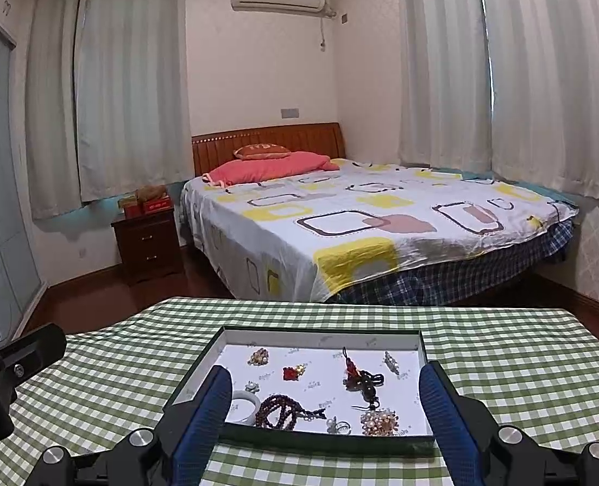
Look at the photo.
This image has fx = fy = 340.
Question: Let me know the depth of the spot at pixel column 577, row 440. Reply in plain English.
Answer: In this image, the depth of the spot at pixel column 577, row 440 is roughly 23.7 centimeters.

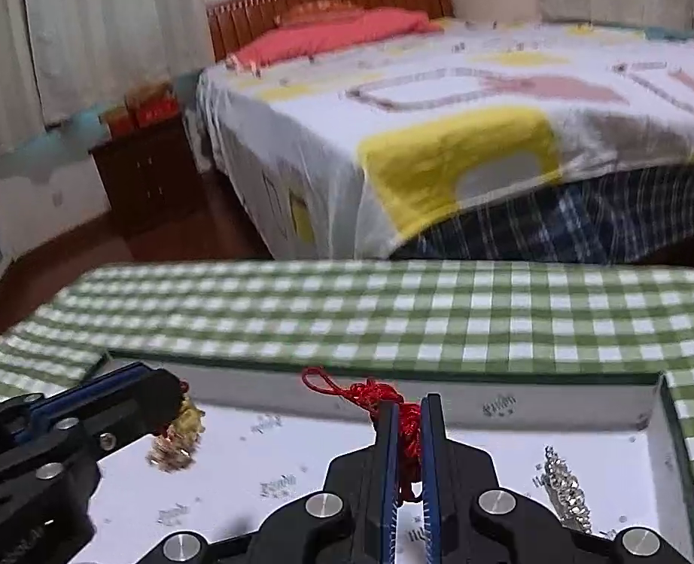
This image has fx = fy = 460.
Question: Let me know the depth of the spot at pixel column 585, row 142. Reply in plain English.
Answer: In this image, the depth of the spot at pixel column 585, row 142 is roughly 44.7 centimeters.

